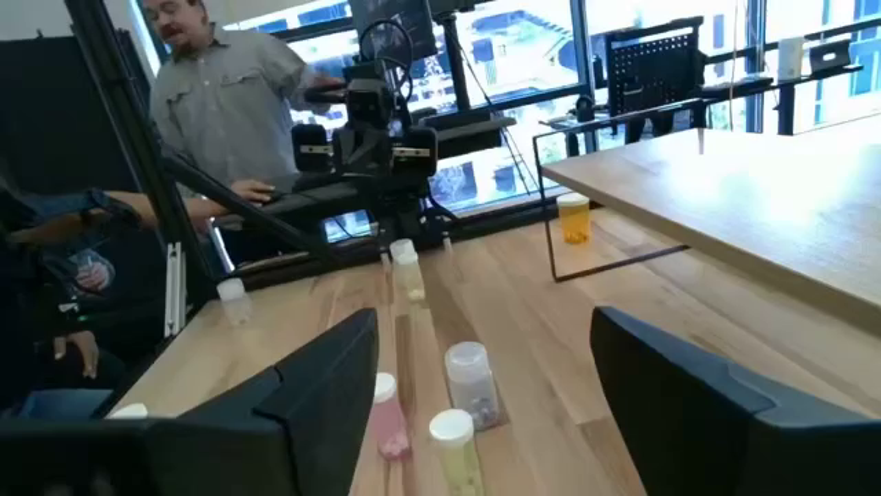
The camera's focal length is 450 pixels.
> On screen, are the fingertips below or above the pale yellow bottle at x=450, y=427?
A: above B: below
A
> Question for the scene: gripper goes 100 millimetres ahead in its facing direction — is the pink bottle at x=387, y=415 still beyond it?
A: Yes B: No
A
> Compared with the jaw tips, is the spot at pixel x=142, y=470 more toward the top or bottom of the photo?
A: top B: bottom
B
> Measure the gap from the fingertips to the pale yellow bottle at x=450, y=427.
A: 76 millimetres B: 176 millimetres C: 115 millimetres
B
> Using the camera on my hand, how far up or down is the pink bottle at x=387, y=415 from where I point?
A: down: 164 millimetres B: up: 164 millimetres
A
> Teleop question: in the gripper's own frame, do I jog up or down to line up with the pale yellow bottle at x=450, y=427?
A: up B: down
B
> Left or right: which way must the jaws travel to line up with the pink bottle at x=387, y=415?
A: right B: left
B
